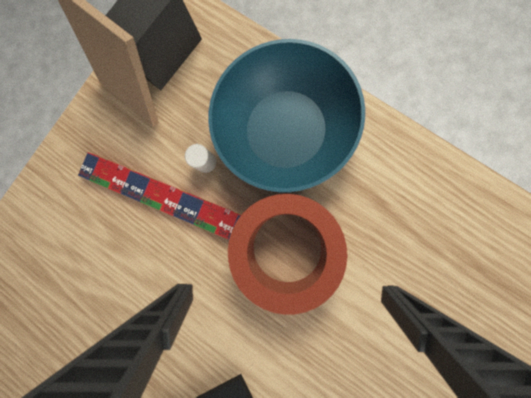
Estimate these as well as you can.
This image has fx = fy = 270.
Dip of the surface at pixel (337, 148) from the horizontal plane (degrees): 53
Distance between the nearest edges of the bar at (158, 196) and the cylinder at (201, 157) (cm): 3
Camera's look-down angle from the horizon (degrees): 83
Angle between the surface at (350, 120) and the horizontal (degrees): 62
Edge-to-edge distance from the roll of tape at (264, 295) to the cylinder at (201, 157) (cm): 7
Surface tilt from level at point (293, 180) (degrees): 54
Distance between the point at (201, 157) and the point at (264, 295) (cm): 15
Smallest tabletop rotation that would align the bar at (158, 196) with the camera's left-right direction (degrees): 22
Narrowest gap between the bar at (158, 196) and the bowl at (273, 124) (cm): 4
